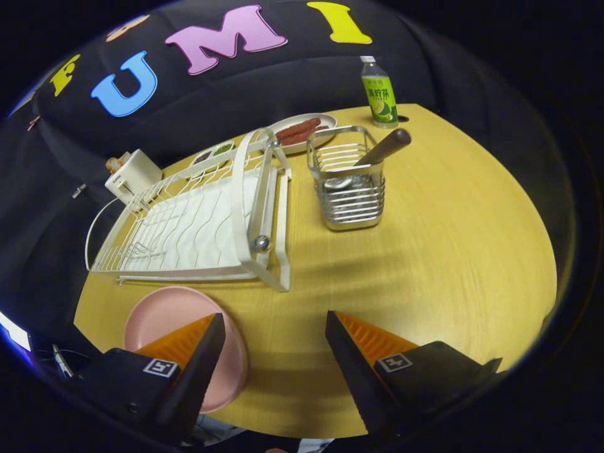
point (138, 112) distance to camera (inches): 18.0
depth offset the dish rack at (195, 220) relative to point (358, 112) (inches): -5.1
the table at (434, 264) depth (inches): 7.1
